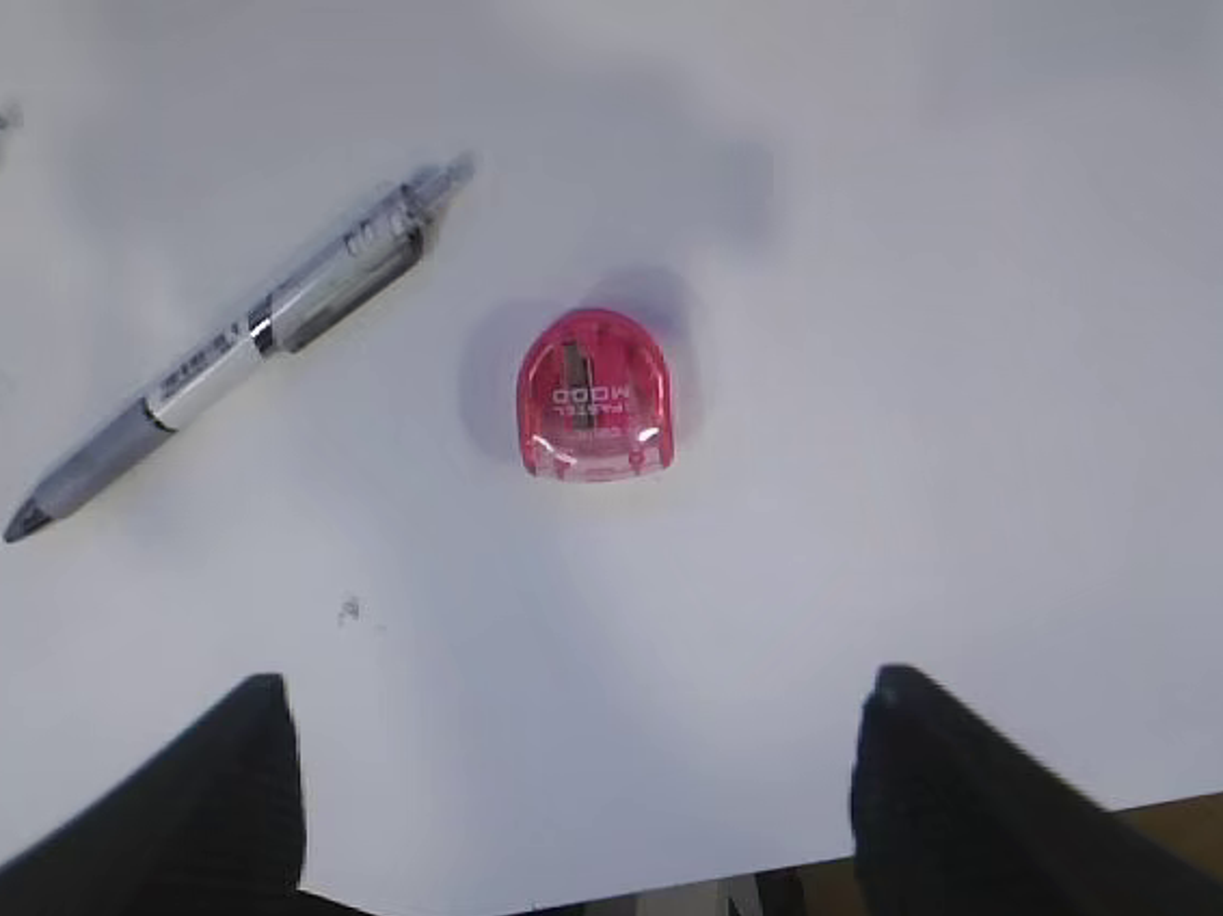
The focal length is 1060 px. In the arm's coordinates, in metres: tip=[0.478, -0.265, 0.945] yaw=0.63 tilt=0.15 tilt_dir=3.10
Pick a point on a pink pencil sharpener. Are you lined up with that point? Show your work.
Pink pencil sharpener: at (593, 398)
Going straight down, the gripper lands at: (627, 405)
Offset right in the image ≈ -0.008 m
Offset up in the image ≈ 0.001 m
Image right, in the arm's axes = (cos(yaw), sin(yaw)) = (cos(0.63), sin(0.63)) = (0.808, 0.589)
Image up, in the arm's axes = (-sin(yaw), cos(yaw)) = (-0.589, 0.808)
Move = offset right * image right + offset up * image up = -0.008 * (0.808, 0.589) + 0.001 * (-0.589, 0.808) = (-0.007, -0.004) m
Goal = tip + move = (0.478, -0.265) + (-0.007, -0.004) = (0.471, -0.269) m
Distance to move = sqrt((-0.007)^2 + (-0.004)^2) = 0.008 m
Lined up (within 0.02 m)? 0.008 < 0.02, so yes
